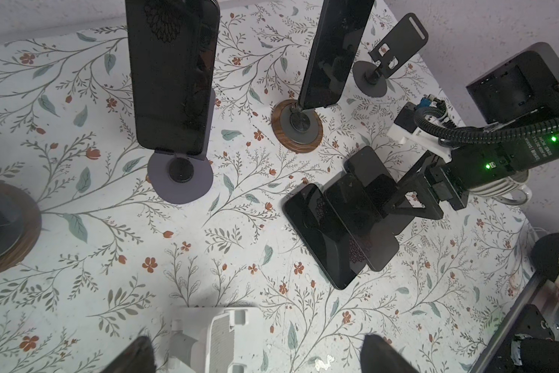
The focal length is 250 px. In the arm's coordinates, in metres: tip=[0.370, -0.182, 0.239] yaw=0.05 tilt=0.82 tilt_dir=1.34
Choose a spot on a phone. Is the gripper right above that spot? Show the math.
Phone: pixel (173, 13)
Where the gripper would land: (216, 321)
Gap right in the picture ≈ -0.050 m
Gap up in the picture ≈ 0.216 m
Picture right, in the arm's axes = (cos(yaw), sin(yaw)) = (cos(0.05), sin(0.05)) = (0.999, 0.050)
Picture up, in the arm's axes = (-sin(yaw), cos(yaw)) = (-0.050, 0.999)
Move = gap right * picture right + gap up * picture up = -0.050 * (0.999, 0.050) + 0.216 * (-0.050, 0.999) = (-0.061, 0.213) m
Target = tip + move = (0.370, -0.182) + (-0.061, 0.213) = (0.309, 0.031) m
Distance to move = sqrt((-0.061)^2 + 0.213^2) = 0.222 m
Lined up (within 0.02 m)? 0.222 >= 0.02, so no
